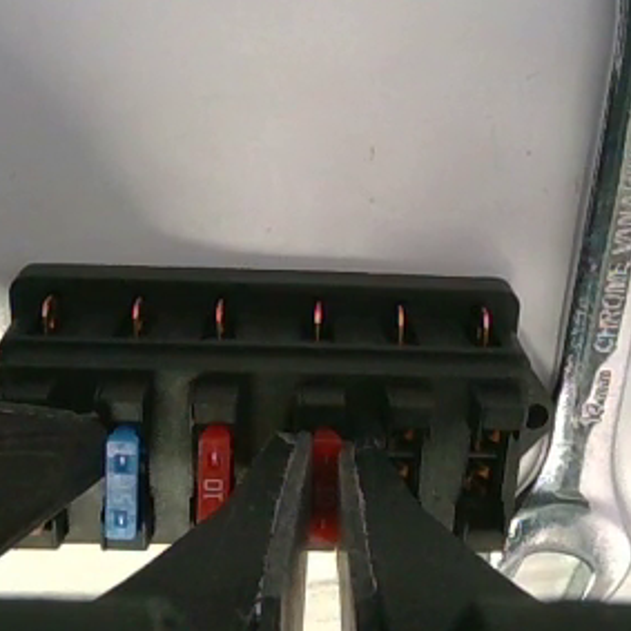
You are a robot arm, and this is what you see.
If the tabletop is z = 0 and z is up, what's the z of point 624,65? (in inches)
~0.0 inches
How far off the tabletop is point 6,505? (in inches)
~1.9 inches
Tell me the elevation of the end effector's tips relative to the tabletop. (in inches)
~1.2 inches
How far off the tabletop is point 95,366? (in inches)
~0.9 inches
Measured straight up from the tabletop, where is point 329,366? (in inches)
~0.9 inches
